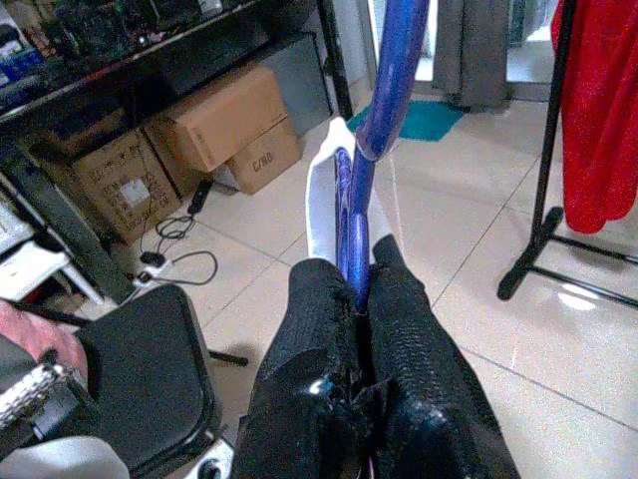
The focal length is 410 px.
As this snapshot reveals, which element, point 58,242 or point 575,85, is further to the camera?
point 58,242

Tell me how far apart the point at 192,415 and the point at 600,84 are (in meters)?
0.89

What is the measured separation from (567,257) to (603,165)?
0.36m

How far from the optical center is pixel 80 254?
4.406 ft

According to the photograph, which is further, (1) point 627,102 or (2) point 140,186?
(2) point 140,186

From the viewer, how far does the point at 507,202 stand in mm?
1253

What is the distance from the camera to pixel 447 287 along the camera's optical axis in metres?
1.09

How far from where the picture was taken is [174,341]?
30.24 inches

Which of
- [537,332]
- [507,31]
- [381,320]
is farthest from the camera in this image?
[507,31]

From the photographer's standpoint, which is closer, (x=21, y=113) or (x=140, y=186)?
(x=21, y=113)

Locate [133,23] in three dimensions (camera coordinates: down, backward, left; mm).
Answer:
(-690, -1314, 610)

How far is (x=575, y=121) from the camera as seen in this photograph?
778 mm

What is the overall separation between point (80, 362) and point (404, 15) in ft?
2.93

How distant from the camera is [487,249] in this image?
3.748ft

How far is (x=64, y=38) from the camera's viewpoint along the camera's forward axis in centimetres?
136.6

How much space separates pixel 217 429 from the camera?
662 millimetres

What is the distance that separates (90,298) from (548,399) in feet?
4.84

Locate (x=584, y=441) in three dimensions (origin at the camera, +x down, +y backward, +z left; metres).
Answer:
(0.395, -0.766, -0.506)

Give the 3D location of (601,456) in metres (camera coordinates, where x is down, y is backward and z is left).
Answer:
(0.410, -0.745, -0.522)

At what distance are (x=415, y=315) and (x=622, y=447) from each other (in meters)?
0.94

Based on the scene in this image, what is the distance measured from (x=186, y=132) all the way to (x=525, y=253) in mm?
1181

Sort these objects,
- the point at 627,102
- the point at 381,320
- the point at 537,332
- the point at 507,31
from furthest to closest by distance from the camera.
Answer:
the point at 507,31, the point at 537,332, the point at 627,102, the point at 381,320

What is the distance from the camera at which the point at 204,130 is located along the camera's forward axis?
1.48 meters
